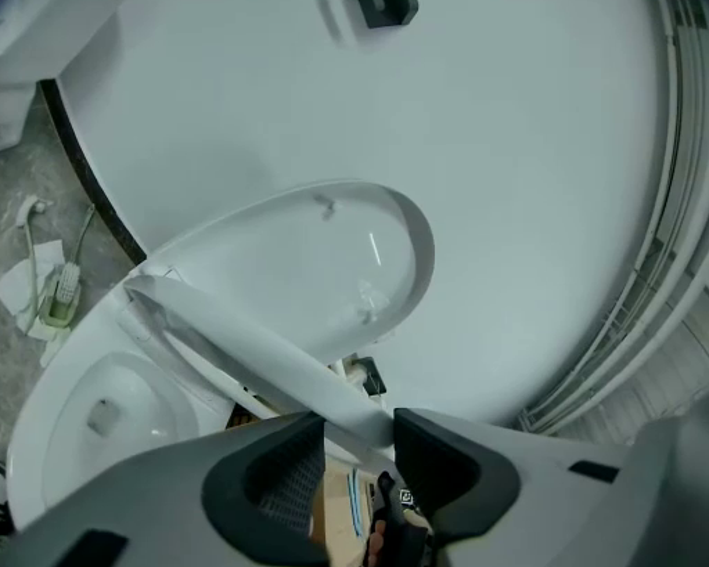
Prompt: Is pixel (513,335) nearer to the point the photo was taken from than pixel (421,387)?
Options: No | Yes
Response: Yes

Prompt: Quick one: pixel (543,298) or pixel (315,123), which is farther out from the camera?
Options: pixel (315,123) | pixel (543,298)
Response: pixel (543,298)

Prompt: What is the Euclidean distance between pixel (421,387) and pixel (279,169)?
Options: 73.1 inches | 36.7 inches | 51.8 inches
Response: 51.8 inches

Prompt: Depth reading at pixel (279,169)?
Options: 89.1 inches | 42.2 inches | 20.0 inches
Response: 20.0 inches

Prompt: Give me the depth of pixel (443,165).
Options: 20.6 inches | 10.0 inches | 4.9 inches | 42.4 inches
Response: 20.6 inches

